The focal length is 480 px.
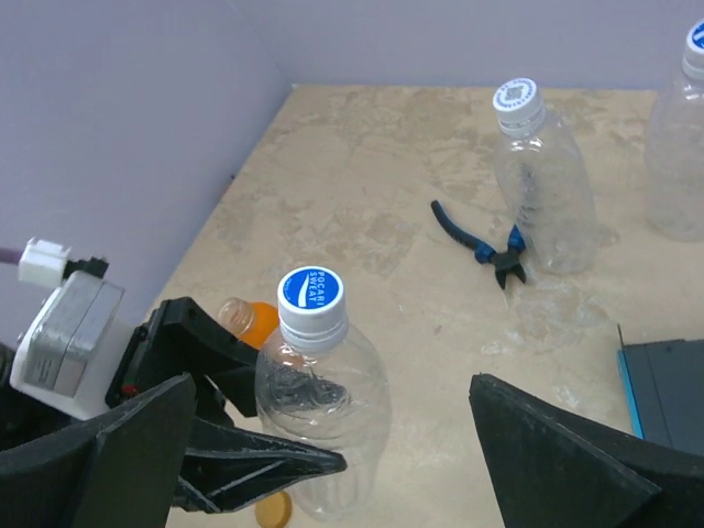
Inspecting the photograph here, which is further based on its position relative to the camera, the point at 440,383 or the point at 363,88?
the point at 363,88

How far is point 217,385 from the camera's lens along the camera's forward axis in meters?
0.295

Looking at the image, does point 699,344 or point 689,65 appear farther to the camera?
point 699,344

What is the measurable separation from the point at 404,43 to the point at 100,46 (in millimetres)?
421

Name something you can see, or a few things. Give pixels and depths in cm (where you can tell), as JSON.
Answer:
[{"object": "blue-and-white cap", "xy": [312, 303], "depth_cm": 20.3}, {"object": "flat orange cap", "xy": [273, 510]}, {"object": "squat orange bottle", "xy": [254, 321], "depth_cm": 50.7}, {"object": "capped bottle", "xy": [327, 418], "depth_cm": 24.0}]

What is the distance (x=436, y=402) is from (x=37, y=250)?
369 millimetres

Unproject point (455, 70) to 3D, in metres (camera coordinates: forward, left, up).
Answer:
(0.653, -0.140, 0.262)

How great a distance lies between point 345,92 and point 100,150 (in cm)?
39.0

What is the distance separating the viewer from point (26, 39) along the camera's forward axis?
23.16 inches

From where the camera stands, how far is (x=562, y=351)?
1.431 ft

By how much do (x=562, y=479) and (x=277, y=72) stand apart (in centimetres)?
89.1

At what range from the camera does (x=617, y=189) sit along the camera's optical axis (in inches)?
19.09

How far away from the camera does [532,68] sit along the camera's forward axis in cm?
58.3

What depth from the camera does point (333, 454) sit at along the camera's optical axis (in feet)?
0.869

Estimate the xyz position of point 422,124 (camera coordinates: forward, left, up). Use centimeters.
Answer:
(66.5, -9.7, 19.2)

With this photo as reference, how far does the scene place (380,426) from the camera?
10.61 inches

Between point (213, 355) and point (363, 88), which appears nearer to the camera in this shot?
point (213, 355)

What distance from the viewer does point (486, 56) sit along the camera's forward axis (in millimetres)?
604
